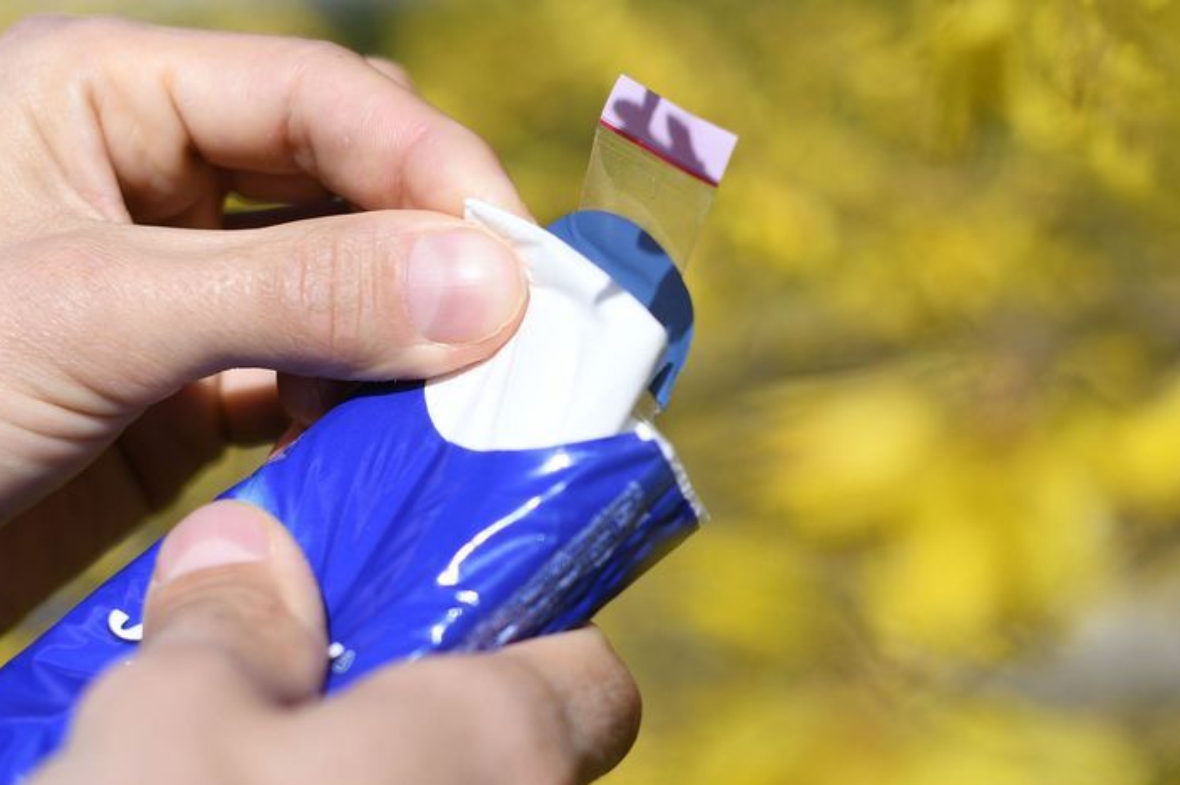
The real-world distance between the white tissue at (553, 354) and the plastic packaging at (427, 499) is approximately 27 millimetres.
